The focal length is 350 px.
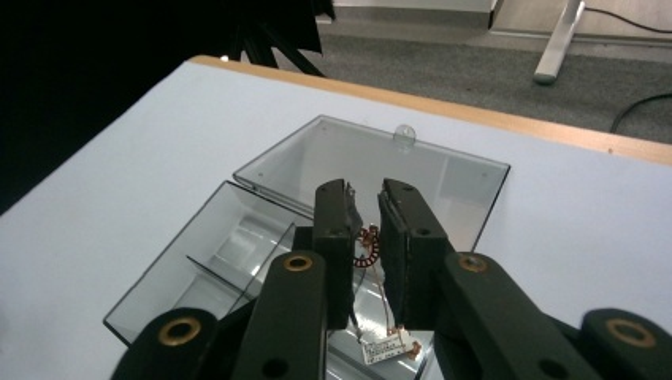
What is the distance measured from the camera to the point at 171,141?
15.27 inches

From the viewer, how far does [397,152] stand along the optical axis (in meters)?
0.306

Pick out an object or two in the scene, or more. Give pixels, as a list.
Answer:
- small red ring (371, 247)

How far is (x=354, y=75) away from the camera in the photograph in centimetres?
150.1

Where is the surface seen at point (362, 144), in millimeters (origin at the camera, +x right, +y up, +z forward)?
(25, 43, 319)

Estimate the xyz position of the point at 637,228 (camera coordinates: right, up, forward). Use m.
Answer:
(0.204, -0.026, 0.229)

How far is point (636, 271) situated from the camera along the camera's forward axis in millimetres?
214

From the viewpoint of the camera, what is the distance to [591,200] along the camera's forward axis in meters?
0.248

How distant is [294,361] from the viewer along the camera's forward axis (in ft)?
0.158

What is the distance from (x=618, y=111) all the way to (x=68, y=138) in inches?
67.72

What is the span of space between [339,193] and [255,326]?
5.2 centimetres

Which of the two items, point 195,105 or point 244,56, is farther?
point 244,56

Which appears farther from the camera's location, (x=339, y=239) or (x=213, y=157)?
(x=213, y=157)

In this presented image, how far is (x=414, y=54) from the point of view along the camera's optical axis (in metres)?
1.505

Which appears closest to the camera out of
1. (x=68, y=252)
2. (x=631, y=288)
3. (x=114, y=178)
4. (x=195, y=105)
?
(x=631, y=288)

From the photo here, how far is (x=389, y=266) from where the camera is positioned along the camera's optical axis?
90mm

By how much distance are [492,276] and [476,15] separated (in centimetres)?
171.3

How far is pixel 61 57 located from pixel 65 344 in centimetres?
100.7
